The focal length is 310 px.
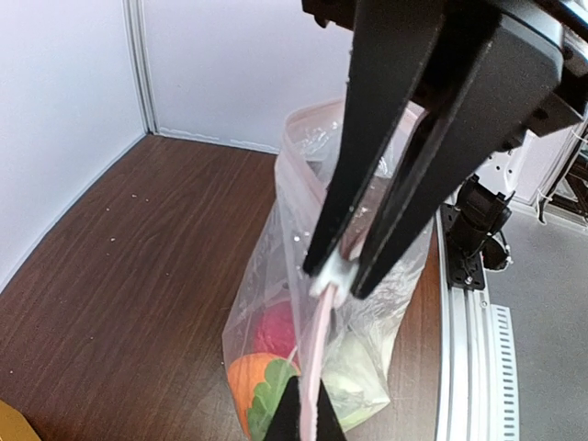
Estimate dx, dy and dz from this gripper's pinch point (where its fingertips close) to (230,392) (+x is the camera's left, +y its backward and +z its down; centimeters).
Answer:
(8.4, -22.6, 13.6)

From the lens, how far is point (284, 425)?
6.4cm

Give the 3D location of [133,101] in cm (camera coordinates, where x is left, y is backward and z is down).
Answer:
(41.9, -64.7, -32.0)

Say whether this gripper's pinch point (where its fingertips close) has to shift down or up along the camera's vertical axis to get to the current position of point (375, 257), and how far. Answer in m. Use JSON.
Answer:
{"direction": "up", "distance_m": 0.046}

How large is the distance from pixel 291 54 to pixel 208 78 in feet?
0.67

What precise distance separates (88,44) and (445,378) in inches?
33.69

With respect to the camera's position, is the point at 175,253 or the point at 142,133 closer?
the point at 175,253

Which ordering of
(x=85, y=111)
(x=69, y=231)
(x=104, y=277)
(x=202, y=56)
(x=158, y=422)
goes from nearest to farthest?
(x=158, y=422) < (x=104, y=277) < (x=69, y=231) < (x=85, y=111) < (x=202, y=56)

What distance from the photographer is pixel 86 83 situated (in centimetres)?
48.6

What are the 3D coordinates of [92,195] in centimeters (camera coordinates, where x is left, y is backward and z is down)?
(43.0, -53.3, -7.1)

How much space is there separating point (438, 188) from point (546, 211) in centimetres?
80.0

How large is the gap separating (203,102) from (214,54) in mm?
125

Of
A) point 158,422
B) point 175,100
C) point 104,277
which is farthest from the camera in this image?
point 175,100

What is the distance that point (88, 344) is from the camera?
331 millimetres

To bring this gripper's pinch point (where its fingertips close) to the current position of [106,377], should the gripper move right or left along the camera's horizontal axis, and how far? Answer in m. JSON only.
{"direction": "left", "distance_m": 0.249}

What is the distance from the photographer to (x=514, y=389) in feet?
1.06

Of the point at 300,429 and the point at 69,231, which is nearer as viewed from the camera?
the point at 300,429

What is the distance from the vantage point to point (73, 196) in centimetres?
52.7

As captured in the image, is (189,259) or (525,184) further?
(525,184)

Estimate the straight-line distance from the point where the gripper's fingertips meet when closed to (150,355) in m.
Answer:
0.33

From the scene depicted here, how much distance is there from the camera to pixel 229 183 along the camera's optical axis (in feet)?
1.90

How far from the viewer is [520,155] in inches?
13.23

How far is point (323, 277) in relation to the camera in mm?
81

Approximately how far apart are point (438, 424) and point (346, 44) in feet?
2.07

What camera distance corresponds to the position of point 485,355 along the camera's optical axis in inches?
14.31

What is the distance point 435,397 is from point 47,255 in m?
0.65

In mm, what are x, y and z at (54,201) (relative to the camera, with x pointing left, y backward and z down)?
(498, -484, -57)
